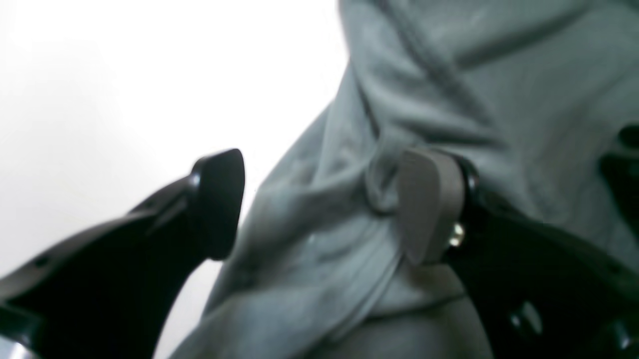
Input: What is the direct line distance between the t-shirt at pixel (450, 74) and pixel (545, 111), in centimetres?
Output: Just about 9 centimeters.
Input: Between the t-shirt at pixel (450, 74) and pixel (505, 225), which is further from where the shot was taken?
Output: The t-shirt at pixel (450, 74) is further away.
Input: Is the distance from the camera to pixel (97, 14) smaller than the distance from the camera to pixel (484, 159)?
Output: Nope.
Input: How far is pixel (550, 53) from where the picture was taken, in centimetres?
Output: Maybe 17 centimeters.
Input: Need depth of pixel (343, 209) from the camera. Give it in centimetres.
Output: The camera is 13 centimeters from pixel (343, 209).
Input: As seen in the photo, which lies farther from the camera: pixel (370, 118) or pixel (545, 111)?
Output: The more distant is pixel (545, 111).
